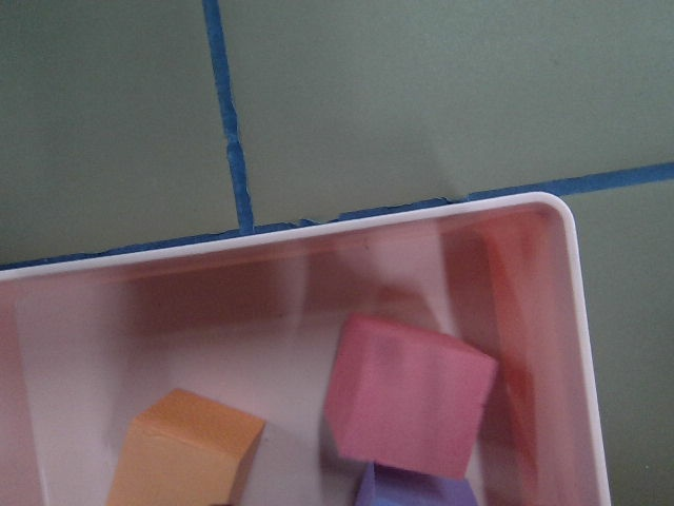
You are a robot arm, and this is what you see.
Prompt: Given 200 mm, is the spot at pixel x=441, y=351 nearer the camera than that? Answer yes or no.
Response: no

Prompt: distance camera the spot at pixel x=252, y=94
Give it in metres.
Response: Estimated at 0.308 m.

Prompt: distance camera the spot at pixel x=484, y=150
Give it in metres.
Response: The depth is 0.300 m.

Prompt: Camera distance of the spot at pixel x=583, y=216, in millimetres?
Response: Its depth is about 296 mm.

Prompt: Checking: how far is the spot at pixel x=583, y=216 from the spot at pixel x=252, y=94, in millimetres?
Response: Somewhere around 219 mm.

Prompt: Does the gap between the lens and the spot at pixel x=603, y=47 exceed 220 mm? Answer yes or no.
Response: yes

